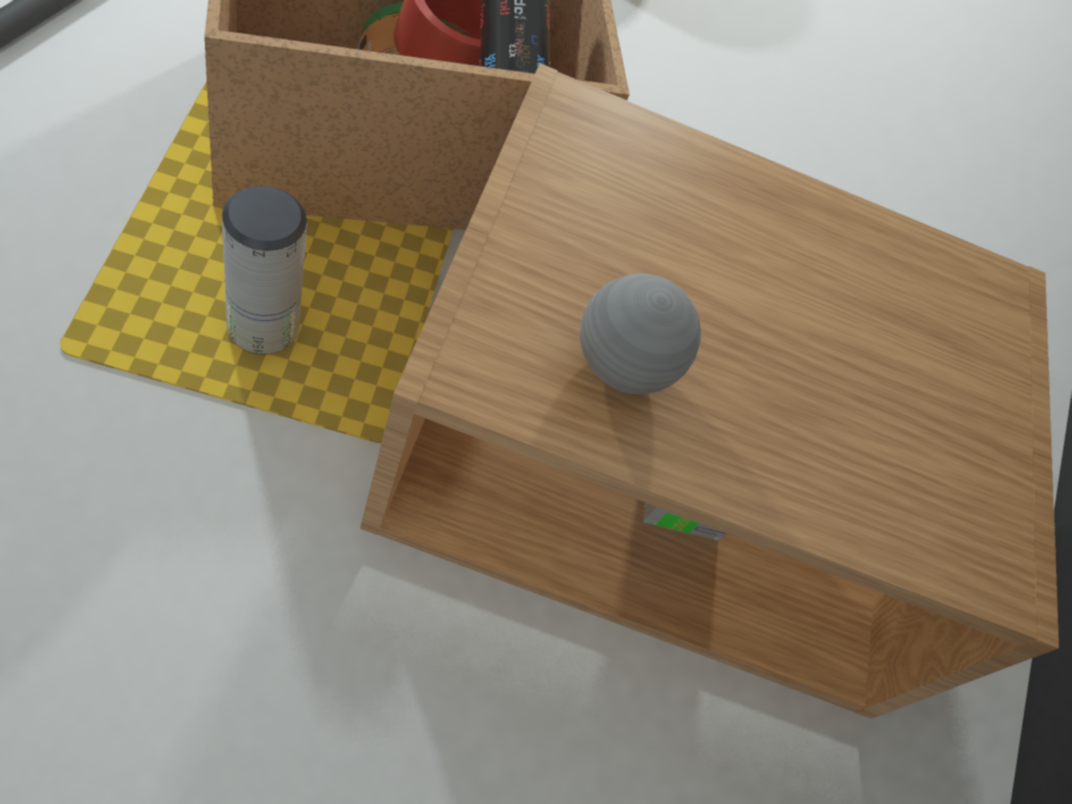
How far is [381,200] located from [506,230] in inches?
9.16

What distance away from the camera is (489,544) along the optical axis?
671 millimetres

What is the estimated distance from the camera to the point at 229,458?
0.667 meters

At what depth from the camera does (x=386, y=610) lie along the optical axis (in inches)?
25.29

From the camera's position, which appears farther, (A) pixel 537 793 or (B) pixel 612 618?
(B) pixel 612 618

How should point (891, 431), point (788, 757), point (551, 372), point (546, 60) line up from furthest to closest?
point (546, 60)
point (788, 757)
point (891, 431)
point (551, 372)

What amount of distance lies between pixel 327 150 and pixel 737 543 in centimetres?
43.5

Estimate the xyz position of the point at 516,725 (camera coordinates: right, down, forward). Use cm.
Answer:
(-1.3, 21.5, 62.7)

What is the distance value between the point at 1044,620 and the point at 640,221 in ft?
1.107

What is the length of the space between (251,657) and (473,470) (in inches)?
7.86

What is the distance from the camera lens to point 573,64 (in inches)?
32.29

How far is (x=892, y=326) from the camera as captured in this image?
2.051ft

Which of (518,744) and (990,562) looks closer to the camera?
(990,562)

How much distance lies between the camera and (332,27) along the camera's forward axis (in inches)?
33.60

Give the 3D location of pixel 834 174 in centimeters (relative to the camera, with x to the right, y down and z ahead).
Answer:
(31.2, -23.8, 98.8)

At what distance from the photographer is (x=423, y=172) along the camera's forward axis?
0.755 m

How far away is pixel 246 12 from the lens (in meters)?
0.831
